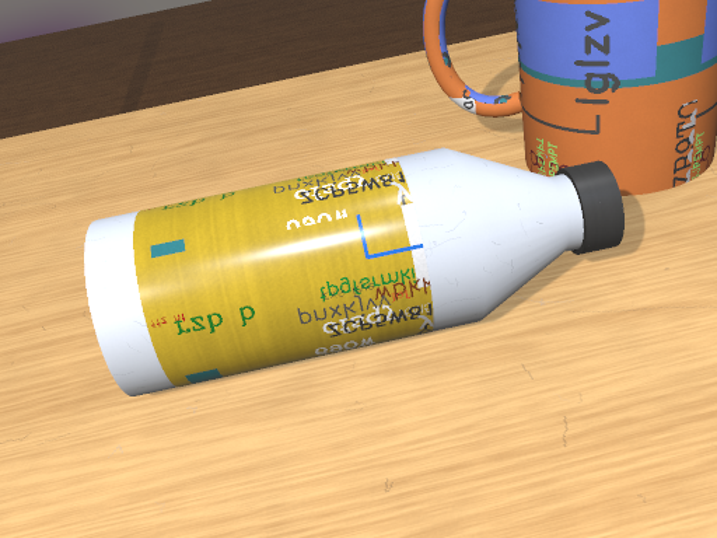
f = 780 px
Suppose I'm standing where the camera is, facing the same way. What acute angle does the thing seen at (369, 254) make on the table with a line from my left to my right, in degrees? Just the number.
8
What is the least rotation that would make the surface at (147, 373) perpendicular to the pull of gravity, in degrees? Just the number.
74
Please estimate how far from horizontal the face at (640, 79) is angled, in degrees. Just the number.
89
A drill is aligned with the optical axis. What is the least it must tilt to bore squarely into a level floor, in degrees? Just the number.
58
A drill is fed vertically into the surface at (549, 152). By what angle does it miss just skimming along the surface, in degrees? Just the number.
1
